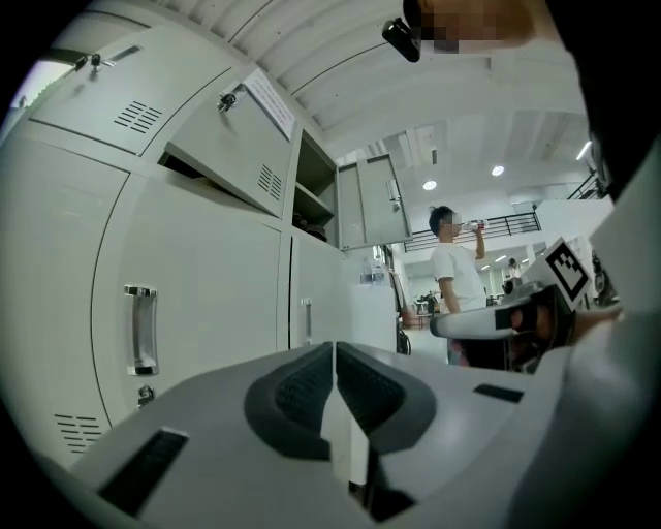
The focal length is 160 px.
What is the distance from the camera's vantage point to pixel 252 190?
10.34 inches

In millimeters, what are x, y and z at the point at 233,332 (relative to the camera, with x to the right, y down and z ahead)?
(-154, 106, 212)

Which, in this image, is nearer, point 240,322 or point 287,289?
point 240,322

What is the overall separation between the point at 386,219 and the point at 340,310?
35.4cm

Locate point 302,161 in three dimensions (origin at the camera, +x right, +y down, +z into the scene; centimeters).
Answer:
(-13.0, -45.8, 61.3)

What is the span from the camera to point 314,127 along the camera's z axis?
4.118ft

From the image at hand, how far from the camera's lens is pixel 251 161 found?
0.844 ft

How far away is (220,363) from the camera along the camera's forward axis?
18.2cm

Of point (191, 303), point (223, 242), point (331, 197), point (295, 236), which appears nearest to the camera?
point (191, 303)

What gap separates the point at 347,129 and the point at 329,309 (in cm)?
162.5

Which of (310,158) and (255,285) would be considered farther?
(310,158)

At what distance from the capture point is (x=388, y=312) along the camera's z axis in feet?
2.768

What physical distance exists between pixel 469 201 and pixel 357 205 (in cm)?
701.0

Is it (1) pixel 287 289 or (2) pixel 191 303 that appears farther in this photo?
(1) pixel 287 289

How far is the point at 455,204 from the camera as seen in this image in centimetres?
496.4

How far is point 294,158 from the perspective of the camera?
1.336 ft

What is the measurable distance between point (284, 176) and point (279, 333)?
1.213 feet

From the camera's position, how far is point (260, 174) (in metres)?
0.283

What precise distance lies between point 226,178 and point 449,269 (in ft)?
3.543

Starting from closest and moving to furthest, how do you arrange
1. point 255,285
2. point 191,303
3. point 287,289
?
point 191,303 → point 255,285 → point 287,289

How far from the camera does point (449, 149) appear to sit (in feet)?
10.949

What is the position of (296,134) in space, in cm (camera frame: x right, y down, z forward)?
(-11.5, -43.5, 42.8)

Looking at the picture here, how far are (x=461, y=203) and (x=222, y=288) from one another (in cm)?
743.7
